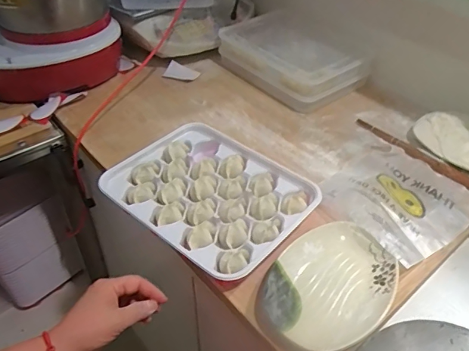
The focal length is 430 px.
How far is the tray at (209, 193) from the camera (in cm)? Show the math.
Opposite edges: (149, 145), (279, 245)
Physical size ≈ 25.1 cm
Size in pixels = √((279 - 149)² + (245 - 145)²) = 164 px
Depth = focal length × physical size / size in pixels = 430 × 25.1 / 164 = 65.8 cm
